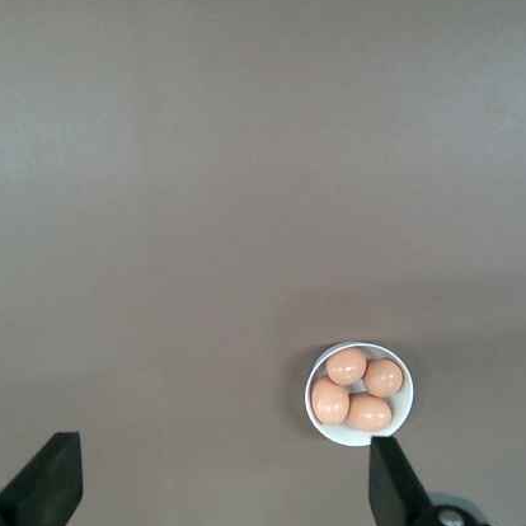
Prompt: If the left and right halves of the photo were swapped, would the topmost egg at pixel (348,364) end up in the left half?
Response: yes

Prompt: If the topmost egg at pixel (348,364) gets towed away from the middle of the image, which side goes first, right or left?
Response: right

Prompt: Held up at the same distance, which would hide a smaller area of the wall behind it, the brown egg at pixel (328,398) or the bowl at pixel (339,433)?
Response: the brown egg

